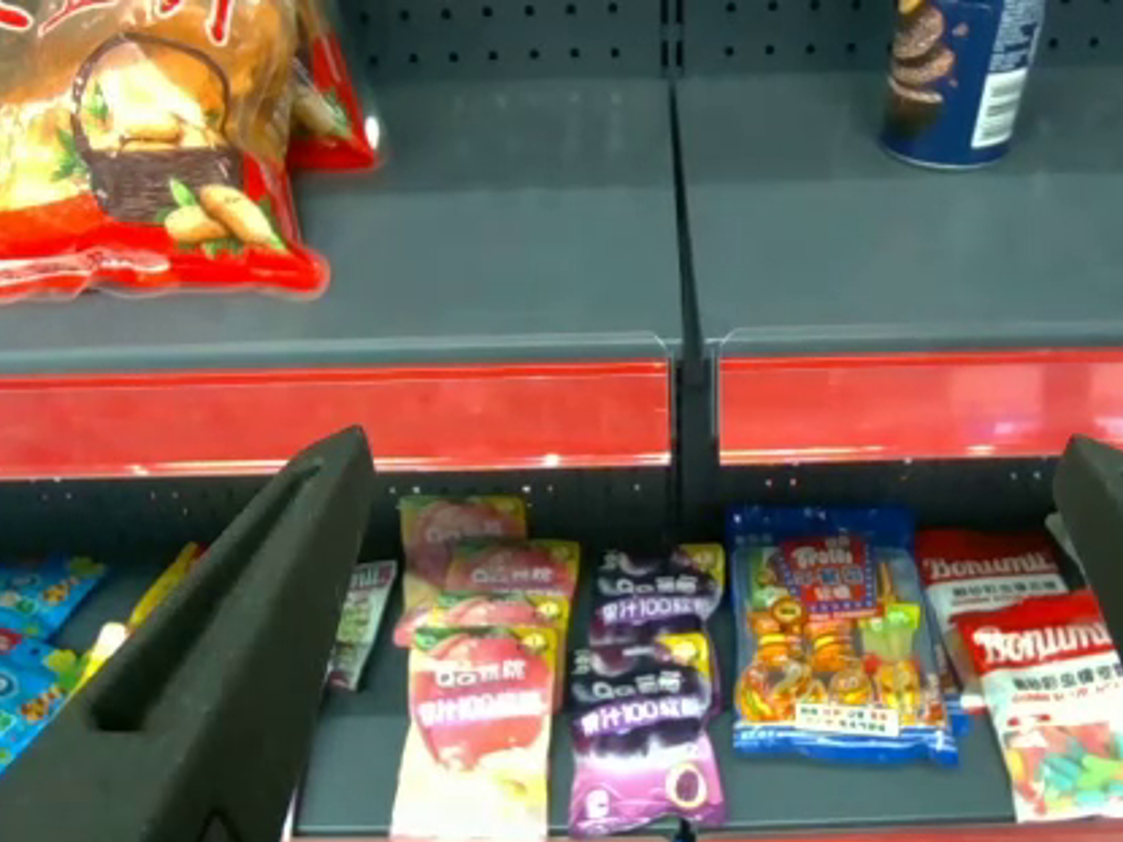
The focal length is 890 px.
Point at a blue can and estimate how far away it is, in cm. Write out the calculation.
Location: (959, 104)
Edges: (892, 70), (1020, 89)
Size in pixels = √((1020 − 892)² + (89 − 70)²) = 129 px
Physical size ≈ 5.9 cm
Distance = focal length × physical size / size in pixels = 890 × 5.9 / 129 = 40.7 cm
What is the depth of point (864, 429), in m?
0.32
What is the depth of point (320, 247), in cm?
38.8
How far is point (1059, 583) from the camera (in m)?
0.71
